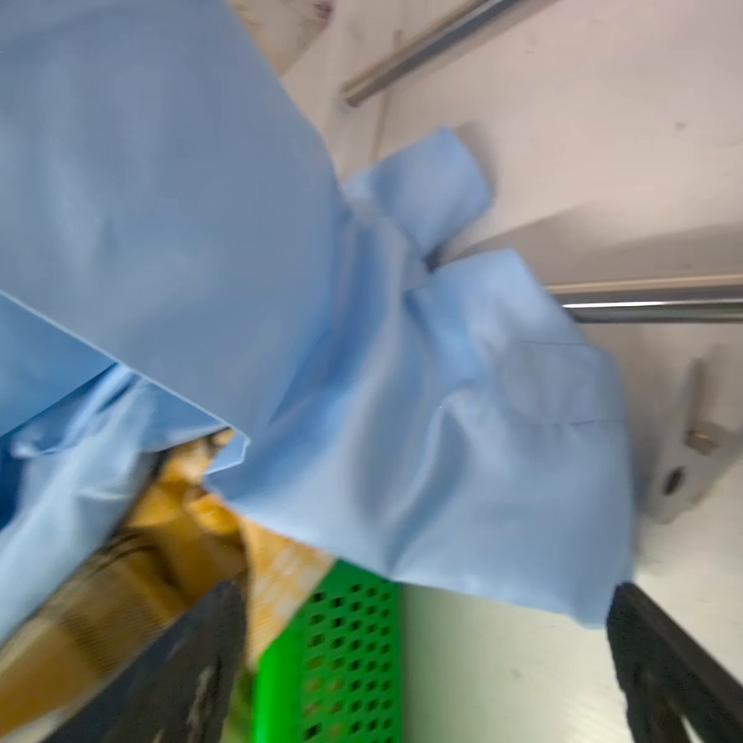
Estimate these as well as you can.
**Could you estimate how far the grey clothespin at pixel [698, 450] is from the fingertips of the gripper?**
Approximately 0.116 meters.

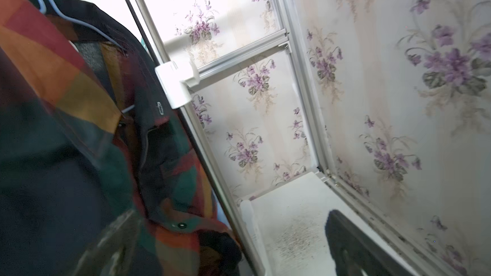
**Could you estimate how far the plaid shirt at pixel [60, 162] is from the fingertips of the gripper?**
Approximately 0.148 meters.

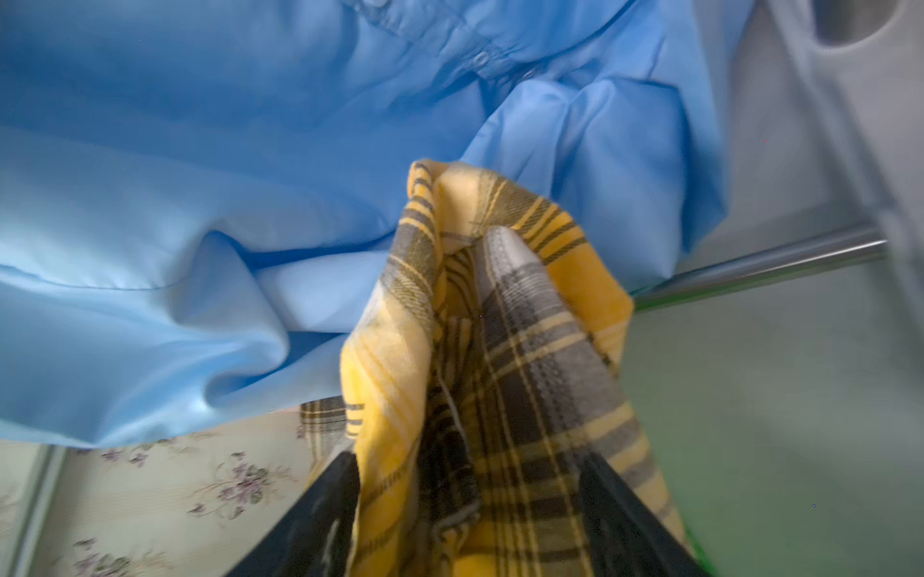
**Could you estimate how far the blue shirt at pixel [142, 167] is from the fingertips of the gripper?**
Approximately 0.159 meters.

